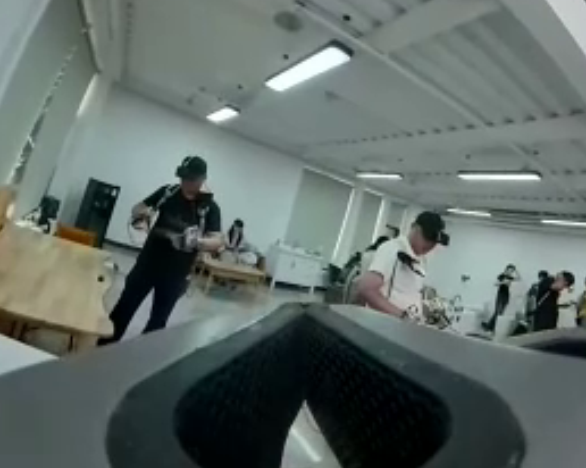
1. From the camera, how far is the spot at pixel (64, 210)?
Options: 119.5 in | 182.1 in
182.1 in
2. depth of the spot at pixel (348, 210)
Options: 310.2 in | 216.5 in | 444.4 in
216.5 in
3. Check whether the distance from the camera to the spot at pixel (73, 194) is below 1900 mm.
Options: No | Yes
No
